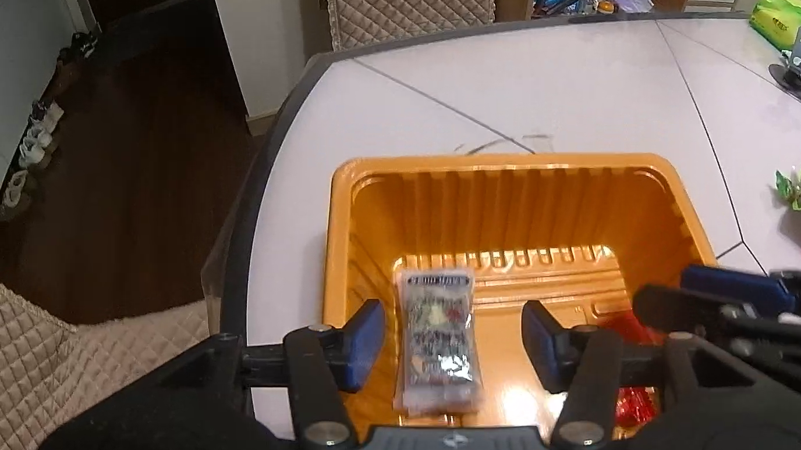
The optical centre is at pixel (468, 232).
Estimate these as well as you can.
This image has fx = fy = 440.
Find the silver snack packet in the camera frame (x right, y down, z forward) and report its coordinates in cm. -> -0.8, 7.6, 22.7
